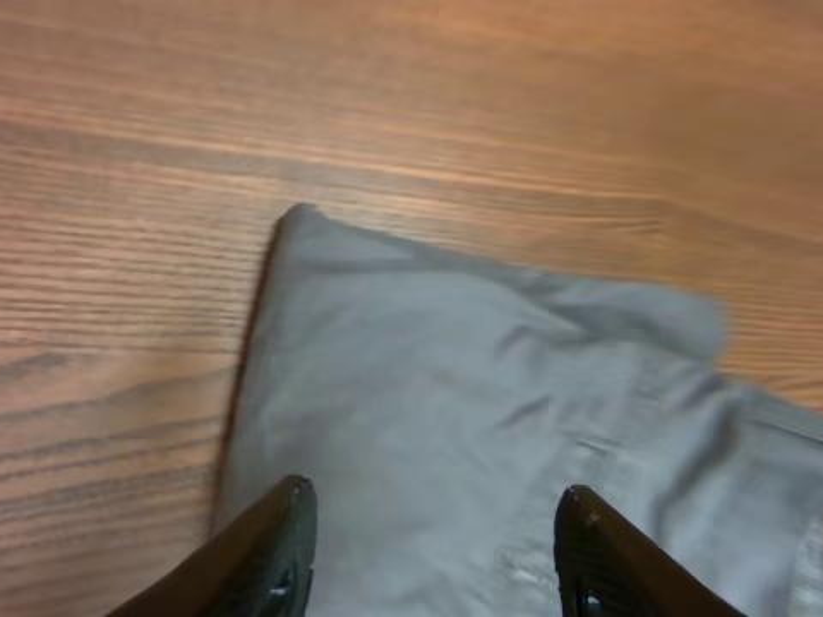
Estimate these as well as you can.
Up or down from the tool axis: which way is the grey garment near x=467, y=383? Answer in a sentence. For pointing at the grey garment near x=467, y=383, the required vertical shift in the gripper's own frame is down.
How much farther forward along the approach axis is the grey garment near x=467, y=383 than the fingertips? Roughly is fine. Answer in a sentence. Along the gripper's pointing direction, the grey garment near x=467, y=383 lies ahead of the fingertips by 0.16 metres.
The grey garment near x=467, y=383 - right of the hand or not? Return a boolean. True
